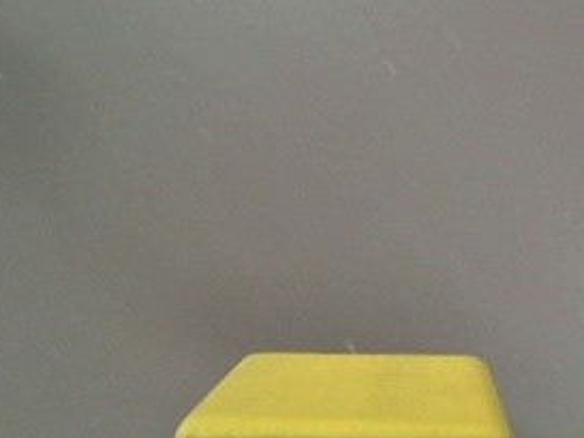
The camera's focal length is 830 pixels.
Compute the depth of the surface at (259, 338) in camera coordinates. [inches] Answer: 17.1
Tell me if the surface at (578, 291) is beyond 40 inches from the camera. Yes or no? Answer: no
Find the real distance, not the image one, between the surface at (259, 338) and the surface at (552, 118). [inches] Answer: 7.4
